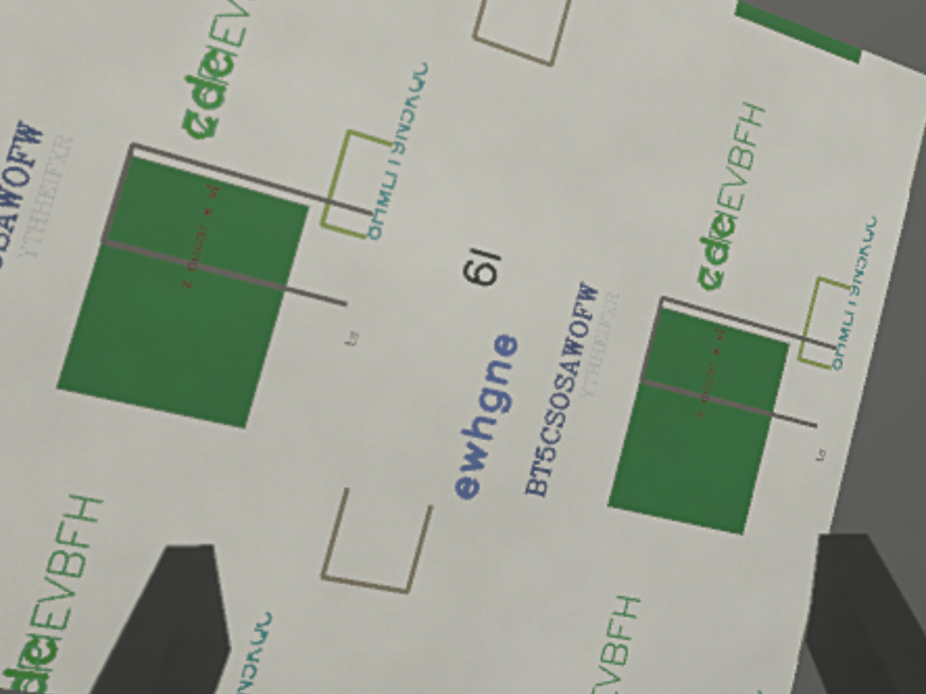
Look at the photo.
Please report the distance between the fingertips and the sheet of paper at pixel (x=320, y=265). 10.2cm
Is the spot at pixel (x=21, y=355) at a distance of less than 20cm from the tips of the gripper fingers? Yes
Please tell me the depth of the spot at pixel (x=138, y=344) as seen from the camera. 20.5cm
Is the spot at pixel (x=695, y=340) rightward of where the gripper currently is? Yes
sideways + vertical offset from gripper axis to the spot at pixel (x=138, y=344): Left: 8.6cm; up: 0.5cm
